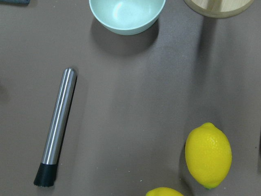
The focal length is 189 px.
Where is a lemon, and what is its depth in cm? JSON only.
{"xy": [208, 155], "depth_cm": 25.7}
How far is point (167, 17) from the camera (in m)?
0.370
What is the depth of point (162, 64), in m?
0.352
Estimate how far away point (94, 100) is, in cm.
35.2
